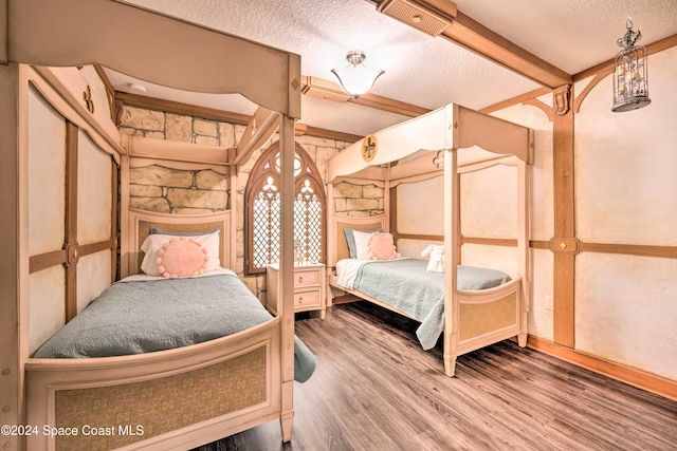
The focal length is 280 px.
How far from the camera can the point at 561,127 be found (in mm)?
2605

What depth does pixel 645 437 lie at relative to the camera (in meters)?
1.57

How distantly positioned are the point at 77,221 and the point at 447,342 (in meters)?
2.73

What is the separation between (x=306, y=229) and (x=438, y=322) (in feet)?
7.24

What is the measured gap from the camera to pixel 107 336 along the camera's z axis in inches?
49.3

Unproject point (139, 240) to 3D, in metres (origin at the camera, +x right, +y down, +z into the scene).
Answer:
(-1.99, 0.15, 2.85)

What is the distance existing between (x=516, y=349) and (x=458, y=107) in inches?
90.4

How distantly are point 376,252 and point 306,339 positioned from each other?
1526 millimetres

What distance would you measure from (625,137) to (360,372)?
278 cm

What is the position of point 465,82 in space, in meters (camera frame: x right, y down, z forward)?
(1.22, -1.37, 2.73)

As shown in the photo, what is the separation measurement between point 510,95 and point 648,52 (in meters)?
1.01

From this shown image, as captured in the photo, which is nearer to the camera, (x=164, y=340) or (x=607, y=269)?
(x=164, y=340)

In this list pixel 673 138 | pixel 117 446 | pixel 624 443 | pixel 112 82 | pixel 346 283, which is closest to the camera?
pixel 117 446

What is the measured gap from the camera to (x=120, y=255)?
2.76 metres

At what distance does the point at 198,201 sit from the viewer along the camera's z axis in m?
3.24

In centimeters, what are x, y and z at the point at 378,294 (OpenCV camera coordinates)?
(44, 77, 319)

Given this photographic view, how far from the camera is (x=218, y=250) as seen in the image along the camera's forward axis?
3.09m

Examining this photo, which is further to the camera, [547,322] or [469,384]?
[547,322]

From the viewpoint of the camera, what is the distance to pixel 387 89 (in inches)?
112

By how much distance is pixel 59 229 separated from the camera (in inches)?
63.0

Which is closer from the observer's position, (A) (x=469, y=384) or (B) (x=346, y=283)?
(A) (x=469, y=384)

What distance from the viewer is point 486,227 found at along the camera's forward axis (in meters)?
3.25

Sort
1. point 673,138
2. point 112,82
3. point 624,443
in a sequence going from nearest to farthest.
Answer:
point 624,443, point 673,138, point 112,82
